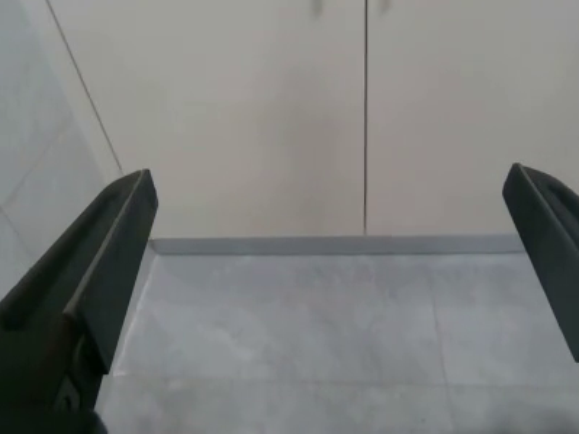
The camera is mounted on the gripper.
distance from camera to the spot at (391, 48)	590 mm
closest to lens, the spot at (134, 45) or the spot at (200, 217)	the spot at (134, 45)
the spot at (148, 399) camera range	787 mm
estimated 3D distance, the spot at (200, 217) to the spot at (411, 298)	411 mm
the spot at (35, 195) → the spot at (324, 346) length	510 mm
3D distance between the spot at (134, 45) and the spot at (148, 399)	552 mm
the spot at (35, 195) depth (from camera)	626 mm
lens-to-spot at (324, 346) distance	828 mm
